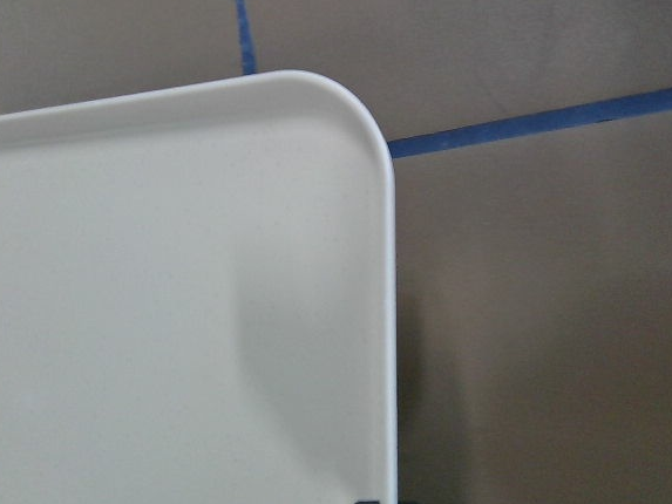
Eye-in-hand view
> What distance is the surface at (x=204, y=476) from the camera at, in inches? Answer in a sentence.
The range from the camera to the surface at (x=204, y=476) is 7.8 in.
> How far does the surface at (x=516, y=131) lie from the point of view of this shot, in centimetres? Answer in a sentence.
The z-distance from the camera to the surface at (x=516, y=131) is 27.3 cm.
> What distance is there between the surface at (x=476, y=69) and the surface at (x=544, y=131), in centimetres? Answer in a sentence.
Going straight from the surface at (x=476, y=69) to the surface at (x=544, y=131) covers 4.8 cm.
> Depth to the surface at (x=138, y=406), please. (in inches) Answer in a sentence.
Along the camera's viewing axis, the surface at (x=138, y=406) is 8.1 in out.
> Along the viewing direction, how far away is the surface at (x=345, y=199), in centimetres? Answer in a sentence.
Seen from the camera, the surface at (x=345, y=199) lies at a depth of 18.2 cm.
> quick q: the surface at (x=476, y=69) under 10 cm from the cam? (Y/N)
N
